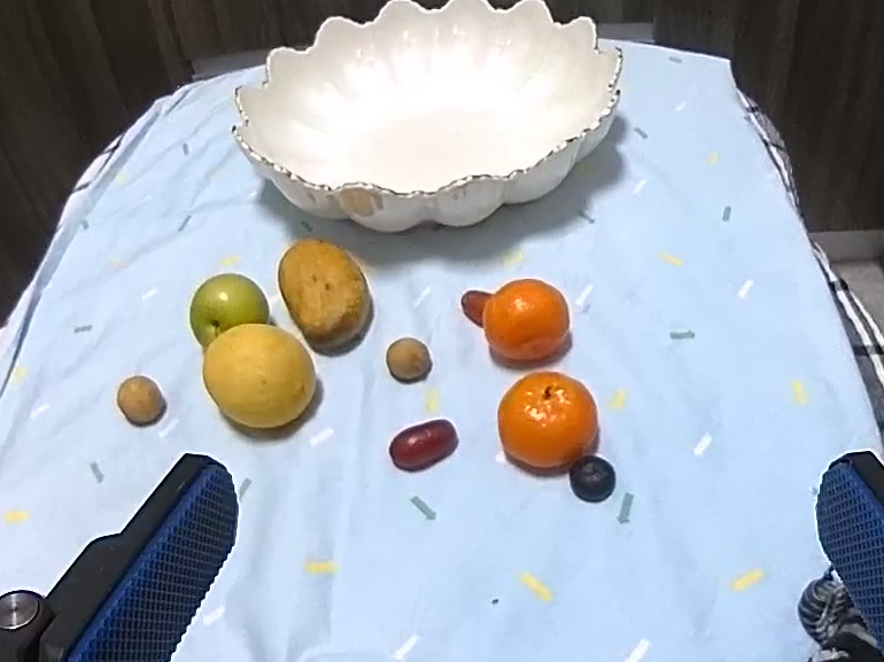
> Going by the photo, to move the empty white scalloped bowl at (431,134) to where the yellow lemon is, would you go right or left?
left
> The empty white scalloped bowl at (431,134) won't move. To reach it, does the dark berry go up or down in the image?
up
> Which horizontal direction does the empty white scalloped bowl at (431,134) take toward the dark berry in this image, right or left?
right
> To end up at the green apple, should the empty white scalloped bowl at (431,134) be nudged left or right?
left
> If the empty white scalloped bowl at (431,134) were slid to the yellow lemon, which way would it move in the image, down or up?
down
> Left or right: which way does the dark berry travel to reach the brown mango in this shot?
left
